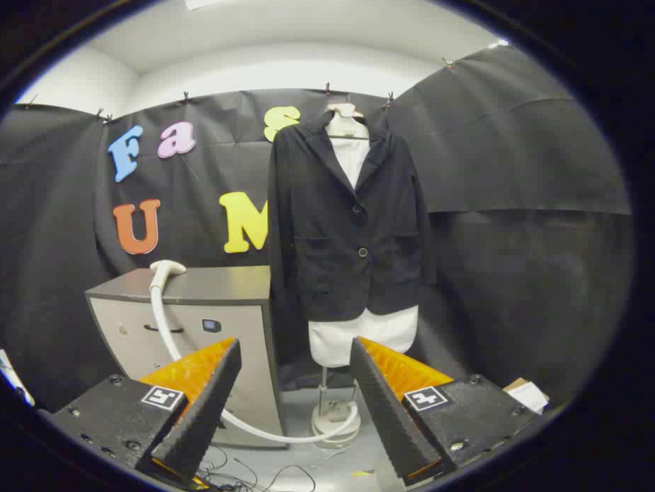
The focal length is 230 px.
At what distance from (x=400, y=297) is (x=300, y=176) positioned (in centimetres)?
49.8

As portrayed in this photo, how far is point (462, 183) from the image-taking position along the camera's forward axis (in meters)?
0.747

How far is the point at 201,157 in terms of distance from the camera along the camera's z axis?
37.80 inches

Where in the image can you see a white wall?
(280, 68)

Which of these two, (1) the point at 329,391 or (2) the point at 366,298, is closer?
(2) the point at 366,298

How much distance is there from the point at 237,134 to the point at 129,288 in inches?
38.82

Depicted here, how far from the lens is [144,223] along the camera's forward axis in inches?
36.37

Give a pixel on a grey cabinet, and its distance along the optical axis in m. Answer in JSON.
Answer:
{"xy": [196, 306], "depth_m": 0.443}

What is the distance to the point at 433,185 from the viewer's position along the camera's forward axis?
0.903 metres

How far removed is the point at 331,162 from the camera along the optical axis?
611mm

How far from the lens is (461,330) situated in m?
0.808

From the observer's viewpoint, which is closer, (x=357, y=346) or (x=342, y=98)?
(x=357, y=346)

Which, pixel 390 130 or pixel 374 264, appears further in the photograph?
pixel 390 130

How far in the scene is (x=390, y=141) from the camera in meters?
0.632

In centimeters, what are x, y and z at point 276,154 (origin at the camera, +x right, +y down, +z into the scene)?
(-15.0, -32.9, 64.1)

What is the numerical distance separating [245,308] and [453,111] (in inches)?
43.66

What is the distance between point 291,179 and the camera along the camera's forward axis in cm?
63.2

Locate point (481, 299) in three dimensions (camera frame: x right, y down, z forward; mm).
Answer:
(622, 233, 724)

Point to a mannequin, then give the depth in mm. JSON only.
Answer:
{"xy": [352, 212], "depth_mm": 628}

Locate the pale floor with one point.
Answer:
(336, 461)
